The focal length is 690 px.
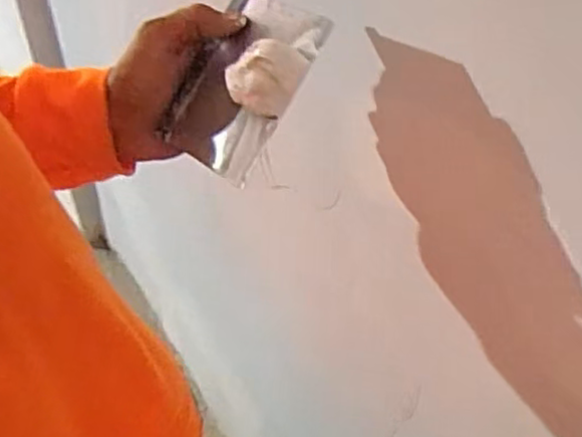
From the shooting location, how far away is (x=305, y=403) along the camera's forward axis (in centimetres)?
102.5

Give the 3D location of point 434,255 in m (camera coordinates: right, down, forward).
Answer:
(0.106, 0.027, 0.502)

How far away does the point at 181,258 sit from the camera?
40.66 inches

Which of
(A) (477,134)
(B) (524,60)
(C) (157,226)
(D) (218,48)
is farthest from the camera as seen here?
(C) (157,226)

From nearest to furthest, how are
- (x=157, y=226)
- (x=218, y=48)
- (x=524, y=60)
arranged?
(x=524, y=60)
(x=218, y=48)
(x=157, y=226)

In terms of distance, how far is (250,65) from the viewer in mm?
416

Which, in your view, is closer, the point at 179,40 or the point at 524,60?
the point at 524,60

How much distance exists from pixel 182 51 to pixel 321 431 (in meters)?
0.731

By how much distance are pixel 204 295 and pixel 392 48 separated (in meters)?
0.662

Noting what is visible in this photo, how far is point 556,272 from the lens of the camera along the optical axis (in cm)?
41.0

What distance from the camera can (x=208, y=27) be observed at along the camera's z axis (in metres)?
0.457

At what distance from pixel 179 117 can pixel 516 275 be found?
0.251 m

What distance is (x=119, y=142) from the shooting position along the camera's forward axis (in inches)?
19.19

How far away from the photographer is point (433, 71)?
0.428 m

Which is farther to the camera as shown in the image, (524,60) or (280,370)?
(280,370)

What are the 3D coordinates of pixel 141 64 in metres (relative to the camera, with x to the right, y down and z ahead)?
(-0.097, -0.101, 0.455)

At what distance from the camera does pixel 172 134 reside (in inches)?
19.02

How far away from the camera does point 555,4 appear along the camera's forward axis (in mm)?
348

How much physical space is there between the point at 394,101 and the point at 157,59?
0.535 ft

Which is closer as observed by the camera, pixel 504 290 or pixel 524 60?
pixel 524 60

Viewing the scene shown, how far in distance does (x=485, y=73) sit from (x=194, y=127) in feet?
0.661

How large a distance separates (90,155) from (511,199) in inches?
11.38

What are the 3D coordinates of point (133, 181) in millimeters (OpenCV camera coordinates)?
(-218, -52, 974)
